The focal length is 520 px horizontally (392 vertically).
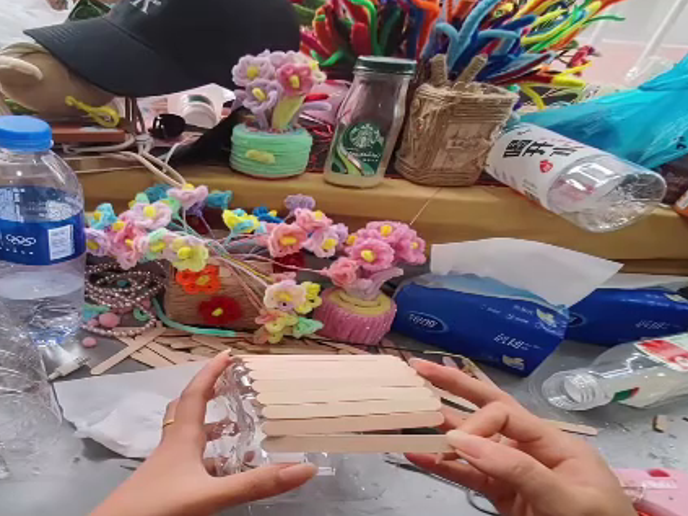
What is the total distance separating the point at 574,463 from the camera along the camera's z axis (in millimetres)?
229

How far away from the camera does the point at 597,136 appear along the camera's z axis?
1.933 ft

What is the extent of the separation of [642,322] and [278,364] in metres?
0.42

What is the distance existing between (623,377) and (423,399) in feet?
0.86

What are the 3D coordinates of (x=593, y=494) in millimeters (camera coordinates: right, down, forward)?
(97, 124, 209)

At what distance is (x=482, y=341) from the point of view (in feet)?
1.56

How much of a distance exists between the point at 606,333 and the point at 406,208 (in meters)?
0.26

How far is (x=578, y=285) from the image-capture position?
47.0 cm

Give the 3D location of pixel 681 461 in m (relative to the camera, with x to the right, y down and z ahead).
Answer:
(0.251, 0.208, 0.424)

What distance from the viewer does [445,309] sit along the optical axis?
48.2cm

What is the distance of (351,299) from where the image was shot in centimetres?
46.0

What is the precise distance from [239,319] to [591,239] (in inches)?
13.68

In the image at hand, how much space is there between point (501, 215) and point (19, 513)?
1.592ft

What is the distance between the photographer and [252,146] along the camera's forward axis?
462mm

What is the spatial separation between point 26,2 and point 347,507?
78.9 centimetres

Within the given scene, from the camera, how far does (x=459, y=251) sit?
1.630ft

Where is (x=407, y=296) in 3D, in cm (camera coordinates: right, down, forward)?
(5.5, 4.9, 49.4)

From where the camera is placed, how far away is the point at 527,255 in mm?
480
